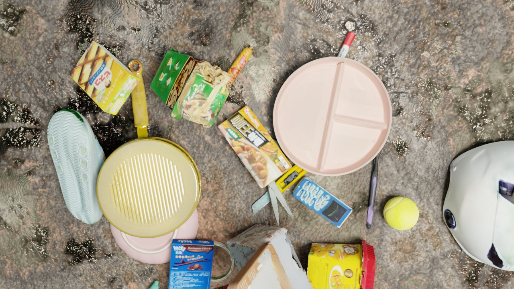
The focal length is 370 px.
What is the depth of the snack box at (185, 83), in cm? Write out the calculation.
Edge pixels: (156, 71), (223, 104)
True span ≈ 14.1 cm
Span in the image = √((223 - 156)² + (104 - 71)²) = 75 px
Distance = focal length · true span / span in the image = 370 · 14.1 / 75 = 69.6 cm
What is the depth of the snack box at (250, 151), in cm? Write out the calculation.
Edge pixels: (232, 115), (277, 178)
True span ≈ 15.4 cm
Span in the image = √((277 - 232)² + (178 - 115)²) = 77 px
Distance = focal length · true span / span in the image = 370 · 15.4 / 77 = 74.0 cm
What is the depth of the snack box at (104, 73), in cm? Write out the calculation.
Edge pixels: (80, 58), (127, 98)
True span ≈ 12.1 cm
Span in the image = √((127 - 80)² + (98 - 58)²) = 62 px
Distance = focal length · true span / span in the image = 370 · 12.1 / 62 = 72.2 cm
